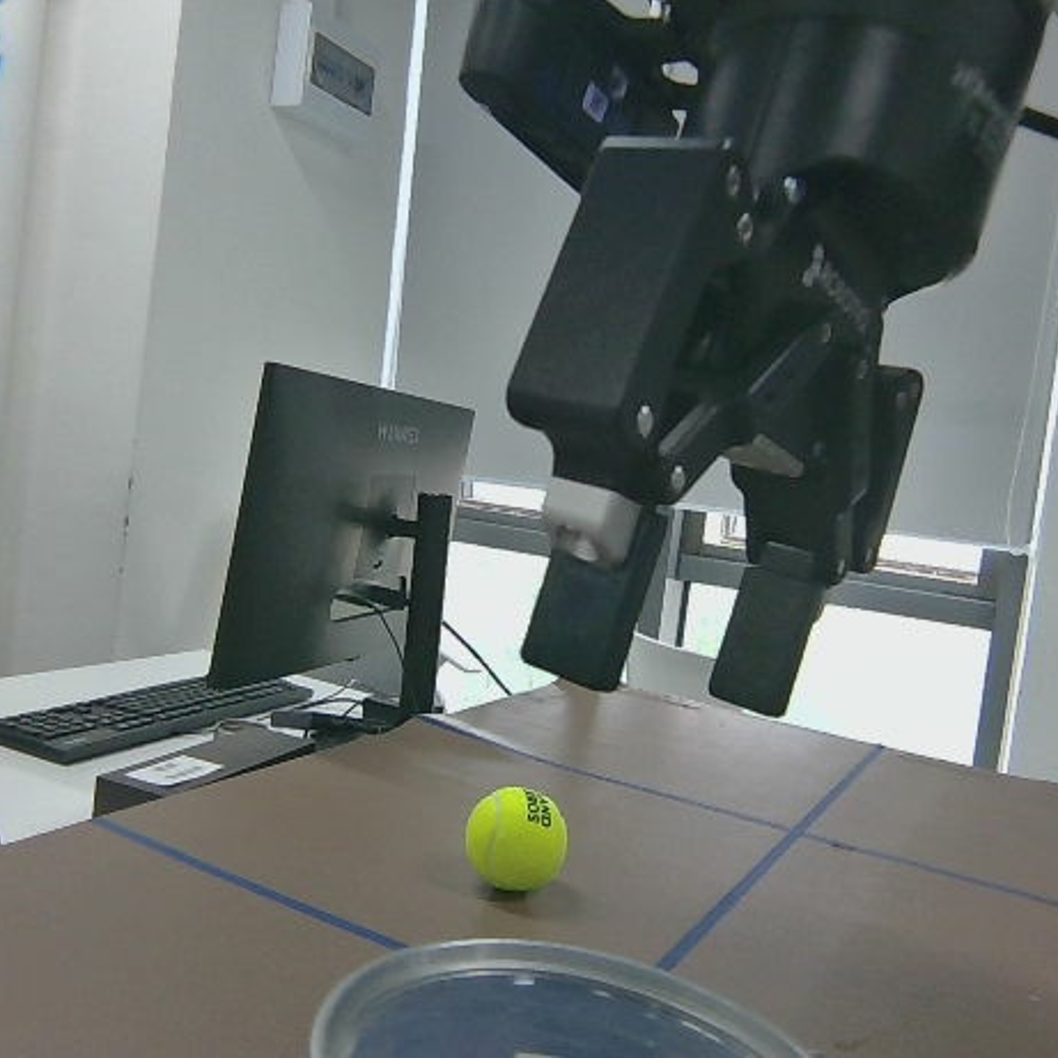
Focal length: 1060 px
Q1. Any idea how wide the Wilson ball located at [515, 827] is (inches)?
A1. The Wilson ball located at [515, 827] is approximately 2.6 inches in width.

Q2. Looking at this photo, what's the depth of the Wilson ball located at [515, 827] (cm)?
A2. Measured from the camera, the Wilson ball located at [515, 827] is 69.5 centimetres away.

